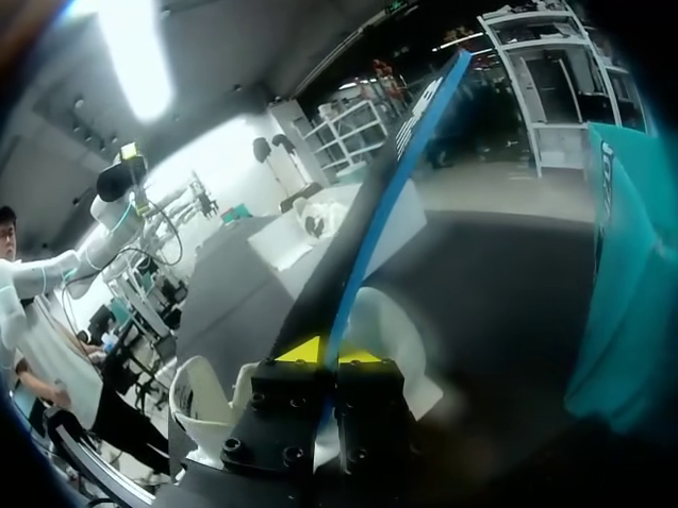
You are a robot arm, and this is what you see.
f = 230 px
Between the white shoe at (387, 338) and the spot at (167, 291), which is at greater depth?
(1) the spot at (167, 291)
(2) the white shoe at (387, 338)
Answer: (1) the spot at (167, 291)
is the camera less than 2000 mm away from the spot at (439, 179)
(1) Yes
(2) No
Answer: (2) No
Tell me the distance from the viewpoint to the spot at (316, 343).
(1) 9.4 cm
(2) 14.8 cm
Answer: (1) 9.4 cm
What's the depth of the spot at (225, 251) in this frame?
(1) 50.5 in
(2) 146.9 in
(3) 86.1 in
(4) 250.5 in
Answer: (1) 50.5 in
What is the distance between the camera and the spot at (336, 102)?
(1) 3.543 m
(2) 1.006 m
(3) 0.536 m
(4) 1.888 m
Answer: (1) 3.543 m
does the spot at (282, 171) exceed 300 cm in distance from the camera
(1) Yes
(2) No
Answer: (1) Yes
